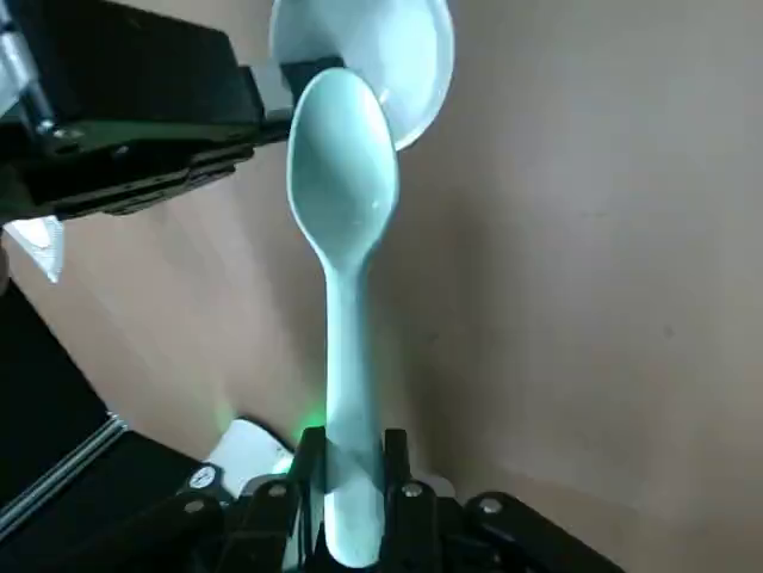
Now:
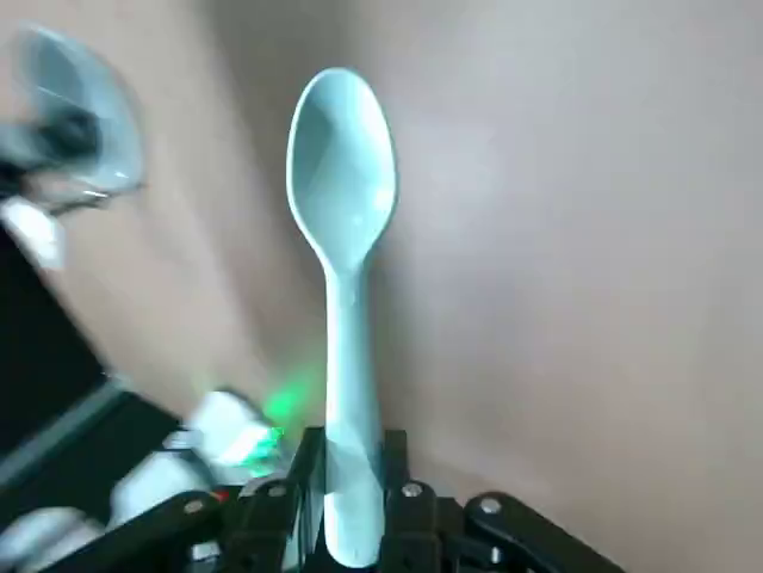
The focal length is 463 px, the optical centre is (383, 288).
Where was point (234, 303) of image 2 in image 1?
[264, 312]
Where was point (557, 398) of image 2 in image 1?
[696, 382]
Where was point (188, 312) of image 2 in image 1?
[205, 329]
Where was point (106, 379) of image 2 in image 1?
[107, 417]
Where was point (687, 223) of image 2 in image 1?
out of view
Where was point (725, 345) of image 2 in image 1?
out of view
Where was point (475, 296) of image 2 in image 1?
[594, 263]
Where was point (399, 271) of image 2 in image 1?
[491, 243]
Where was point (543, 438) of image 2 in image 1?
[668, 436]
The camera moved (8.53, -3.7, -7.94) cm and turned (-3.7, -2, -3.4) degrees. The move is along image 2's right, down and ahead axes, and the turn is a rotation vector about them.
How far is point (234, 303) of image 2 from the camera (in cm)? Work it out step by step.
Same point in image 1: (264, 312)
Lens distortion: small
Without the rotation = (264, 312) rotated by (3.7, 2, 3.4) degrees = (281, 275)
Disparity in x = 281 - 234 = 47 px
Pixels from centre = 281 - 383 = -102 px
Depth = (focal length * move right - pixels from centre * move ahead) / disparity = (463 * 8.53 - (-102) * (-7.94)) / 47 = (3949.39 - 809.88) / 47 = 3139.51 / 47 = 66.8 cm
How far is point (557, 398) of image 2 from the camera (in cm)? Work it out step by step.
Same point in image 1: (696, 382)
Lens distortion: small
Without the rotation = (696, 382) rotated by (3.7, 2, 3.4) degrees = (711, 372)
Disparity in x = 711 - 557 = 154 px
Pixels from centre = 711 - 383 = 328 px
Depth = (focal length * move right - pixels from centre * move ahead) / disparity = (463 * 8.53 - 328 * (-7.94)) / 154 = (3949.39 - (-2604.32)) / 154 = 6553.71 / 154 = 42.6 cm
